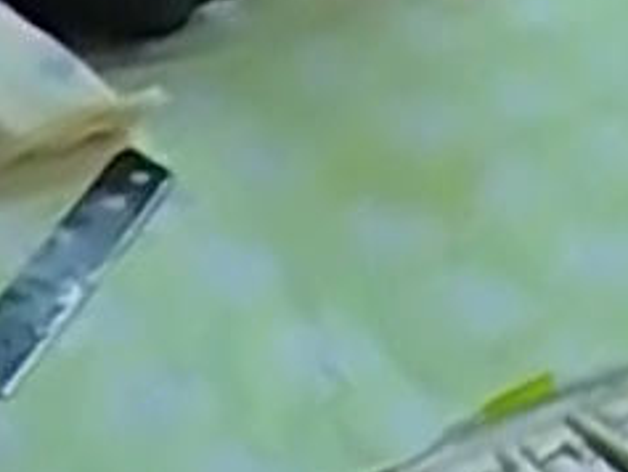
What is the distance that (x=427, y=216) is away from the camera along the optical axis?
46.1cm

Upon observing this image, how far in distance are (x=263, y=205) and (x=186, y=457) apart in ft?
0.348

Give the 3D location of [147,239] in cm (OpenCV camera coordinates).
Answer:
(-3.7, 0.1, 44.8)

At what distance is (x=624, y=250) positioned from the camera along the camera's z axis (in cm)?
45.1

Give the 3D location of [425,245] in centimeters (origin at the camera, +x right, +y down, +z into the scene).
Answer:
(2.4, 0.2, 44.8)

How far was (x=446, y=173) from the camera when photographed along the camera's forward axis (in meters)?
0.477

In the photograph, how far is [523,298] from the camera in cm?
42.9

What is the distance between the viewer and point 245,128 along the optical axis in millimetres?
493

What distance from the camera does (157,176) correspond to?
1.551ft

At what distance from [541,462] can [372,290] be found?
12.6cm

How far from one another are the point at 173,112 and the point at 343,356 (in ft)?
0.366

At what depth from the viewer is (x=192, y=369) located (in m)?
0.392

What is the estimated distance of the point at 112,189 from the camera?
46.4 cm

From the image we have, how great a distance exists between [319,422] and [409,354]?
0.111 ft

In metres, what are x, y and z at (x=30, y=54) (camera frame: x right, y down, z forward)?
(-0.071, -0.046, 0.501)

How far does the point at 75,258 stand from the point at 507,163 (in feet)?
0.360

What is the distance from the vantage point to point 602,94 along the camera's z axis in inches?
20.29

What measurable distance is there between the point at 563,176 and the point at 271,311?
9.7 centimetres

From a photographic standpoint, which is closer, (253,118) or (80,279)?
(80,279)
